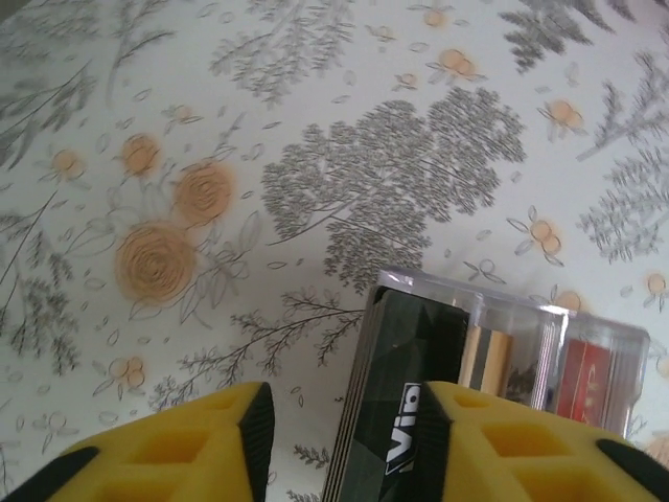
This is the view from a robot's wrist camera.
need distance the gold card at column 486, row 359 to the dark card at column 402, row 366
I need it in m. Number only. 0.029
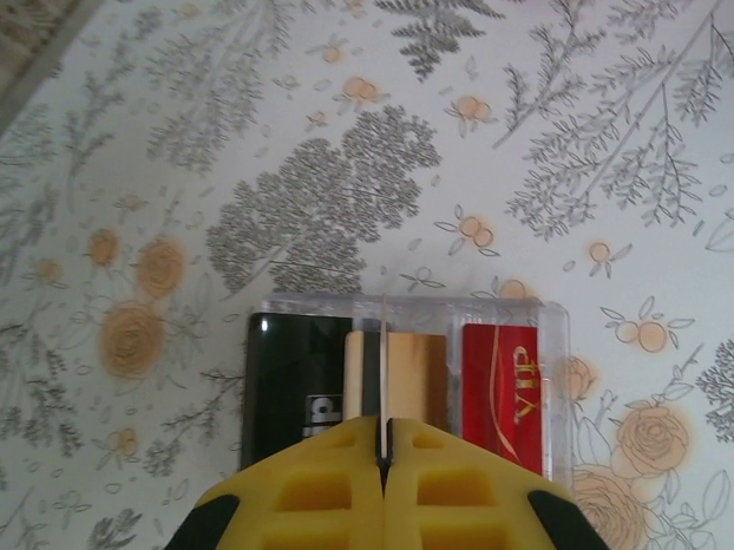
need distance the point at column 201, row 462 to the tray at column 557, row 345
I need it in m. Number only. 0.180
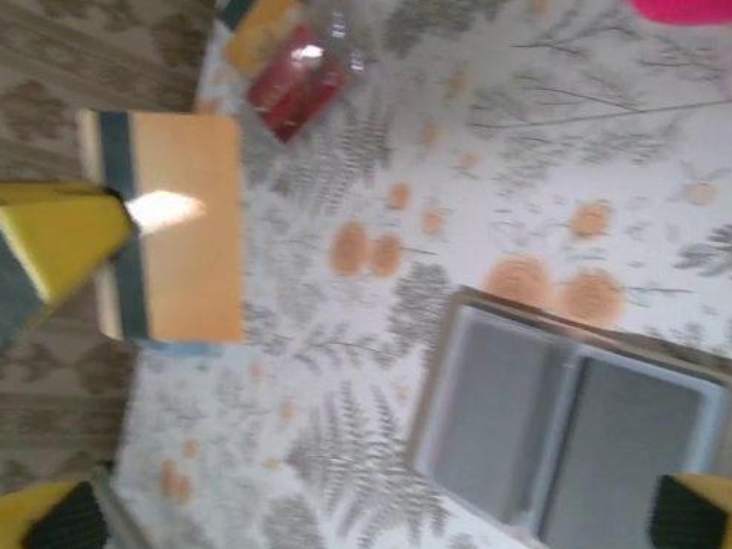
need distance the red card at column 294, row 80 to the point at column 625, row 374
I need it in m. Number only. 0.327
